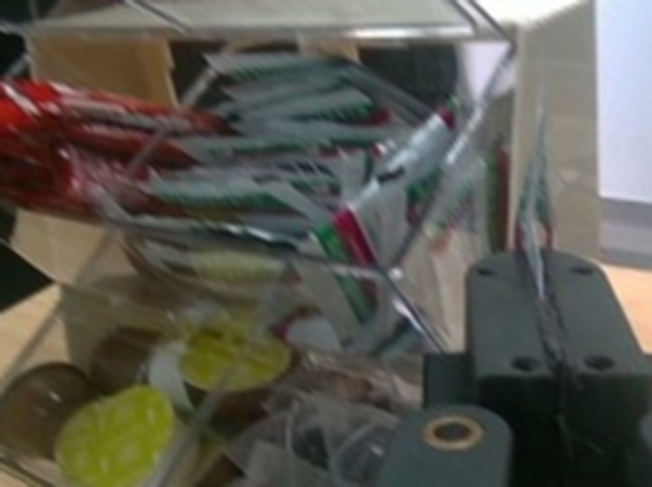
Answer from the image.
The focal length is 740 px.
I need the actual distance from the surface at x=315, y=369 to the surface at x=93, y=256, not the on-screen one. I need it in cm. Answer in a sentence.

I get 15.0 cm.

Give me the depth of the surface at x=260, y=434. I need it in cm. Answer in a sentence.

I'd say 32.9 cm.

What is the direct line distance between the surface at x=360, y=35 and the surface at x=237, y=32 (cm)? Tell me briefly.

About 5.6 cm.

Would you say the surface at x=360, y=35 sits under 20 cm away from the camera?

No.

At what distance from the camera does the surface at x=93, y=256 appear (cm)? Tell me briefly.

Somewhere near 42.8 cm.

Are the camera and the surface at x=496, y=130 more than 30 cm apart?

No.

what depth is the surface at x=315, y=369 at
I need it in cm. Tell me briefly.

Roughly 35.0 cm.

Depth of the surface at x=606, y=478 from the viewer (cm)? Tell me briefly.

Roughly 7.5 cm.

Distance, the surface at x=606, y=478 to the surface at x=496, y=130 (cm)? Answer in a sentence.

The distance is about 16.6 cm.

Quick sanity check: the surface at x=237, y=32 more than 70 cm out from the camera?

No.

